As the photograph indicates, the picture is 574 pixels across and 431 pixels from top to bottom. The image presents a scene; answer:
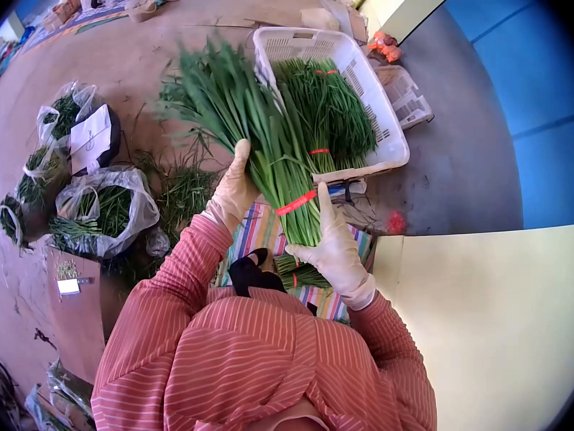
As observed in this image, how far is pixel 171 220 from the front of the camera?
112.8cm

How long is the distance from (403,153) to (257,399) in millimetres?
834

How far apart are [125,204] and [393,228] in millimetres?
1659

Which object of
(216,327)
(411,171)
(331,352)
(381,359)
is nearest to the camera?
(216,327)

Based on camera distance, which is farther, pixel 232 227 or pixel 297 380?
pixel 232 227

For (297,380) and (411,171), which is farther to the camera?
(411,171)

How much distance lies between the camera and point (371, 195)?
1473 mm

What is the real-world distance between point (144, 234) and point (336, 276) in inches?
46.92

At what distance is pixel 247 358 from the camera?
6.75 inches

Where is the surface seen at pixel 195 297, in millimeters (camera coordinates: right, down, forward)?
(-140, 126, 299)

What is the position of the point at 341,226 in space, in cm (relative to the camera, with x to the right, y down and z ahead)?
(8.7, 1.7, 34.2)

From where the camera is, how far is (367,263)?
140.8 centimetres

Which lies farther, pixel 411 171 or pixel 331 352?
pixel 411 171

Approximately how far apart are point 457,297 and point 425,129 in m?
1.701

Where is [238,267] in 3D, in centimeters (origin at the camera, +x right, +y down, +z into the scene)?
(-24.6, 26.4, 108.1)

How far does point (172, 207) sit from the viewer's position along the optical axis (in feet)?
3.721

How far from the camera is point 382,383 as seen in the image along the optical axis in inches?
7.12

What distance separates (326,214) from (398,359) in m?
0.269

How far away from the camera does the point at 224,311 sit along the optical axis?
0.735 feet

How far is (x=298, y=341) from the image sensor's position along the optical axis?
21.7 centimetres

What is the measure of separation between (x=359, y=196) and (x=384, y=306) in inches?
48.64

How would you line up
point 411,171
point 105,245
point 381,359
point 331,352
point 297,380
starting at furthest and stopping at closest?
point 411,171 > point 105,245 > point 381,359 > point 331,352 > point 297,380

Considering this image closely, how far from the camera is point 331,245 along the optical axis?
0.326 m
